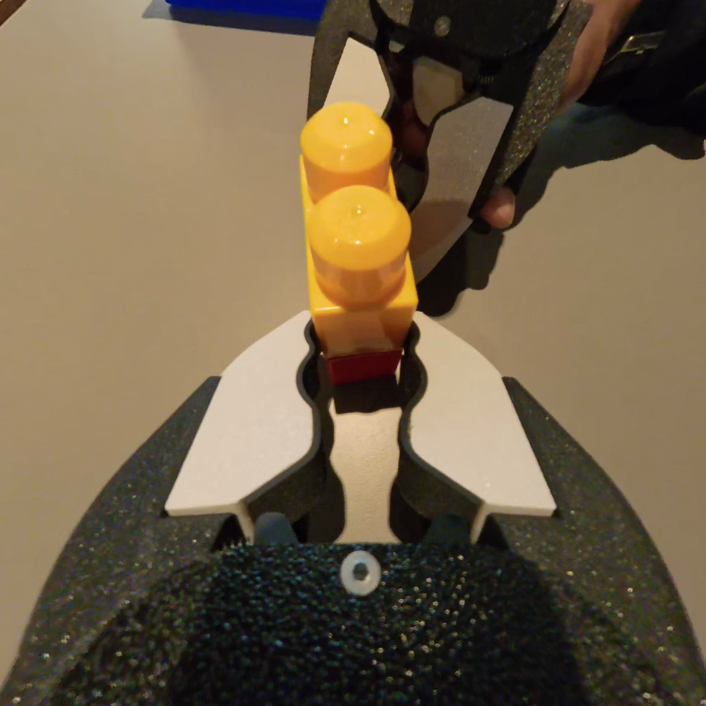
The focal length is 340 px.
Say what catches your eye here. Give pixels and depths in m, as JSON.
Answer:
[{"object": "red block", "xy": [362, 368], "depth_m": 0.142}, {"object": "dark sleeve", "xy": [688, 37], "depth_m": 0.175}, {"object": "yellow two-stud mega block", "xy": [358, 248], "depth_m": 0.079}, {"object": "table", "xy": [115, 227], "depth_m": 0.201}]

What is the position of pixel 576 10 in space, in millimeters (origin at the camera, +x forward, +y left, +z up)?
(107, -75, 115)

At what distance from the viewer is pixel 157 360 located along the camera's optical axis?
6.77 inches

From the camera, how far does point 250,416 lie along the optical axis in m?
0.082

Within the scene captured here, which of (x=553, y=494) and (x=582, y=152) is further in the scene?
(x=582, y=152)

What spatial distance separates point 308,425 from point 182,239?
0.556ft

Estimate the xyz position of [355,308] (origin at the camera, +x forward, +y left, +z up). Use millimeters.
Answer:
(95, -1, 13)

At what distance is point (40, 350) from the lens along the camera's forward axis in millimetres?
175

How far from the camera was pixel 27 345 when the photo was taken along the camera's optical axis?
0.576 ft

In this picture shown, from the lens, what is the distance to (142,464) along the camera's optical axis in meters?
0.072

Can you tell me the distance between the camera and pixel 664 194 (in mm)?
204

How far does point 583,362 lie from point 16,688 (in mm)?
205

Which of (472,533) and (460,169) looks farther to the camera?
(460,169)

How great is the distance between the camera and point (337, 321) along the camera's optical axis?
0.327 ft

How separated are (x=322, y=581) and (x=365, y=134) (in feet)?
0.338

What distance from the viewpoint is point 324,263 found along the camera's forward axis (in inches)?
3.31

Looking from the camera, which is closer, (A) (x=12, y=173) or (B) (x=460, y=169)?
(B) (x=460, y=169)

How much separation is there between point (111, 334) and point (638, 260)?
0.961 ft
